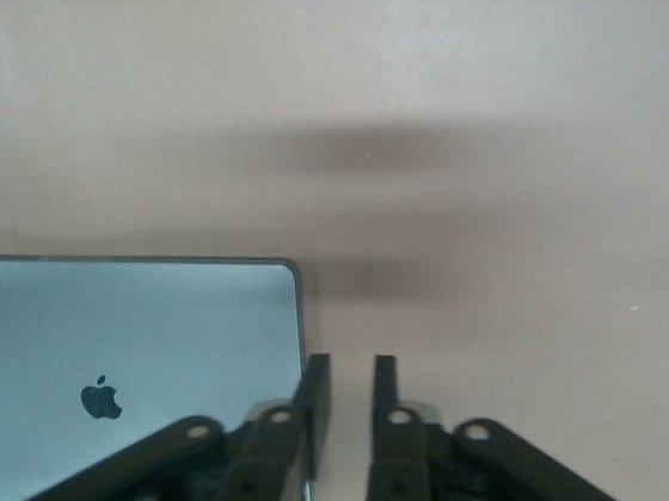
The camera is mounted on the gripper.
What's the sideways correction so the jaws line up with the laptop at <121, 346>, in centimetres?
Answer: 17.7 centimetres left
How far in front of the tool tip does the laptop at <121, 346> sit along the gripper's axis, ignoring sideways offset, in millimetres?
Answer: 162 millimetres
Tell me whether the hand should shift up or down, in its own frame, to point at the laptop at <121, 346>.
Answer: down
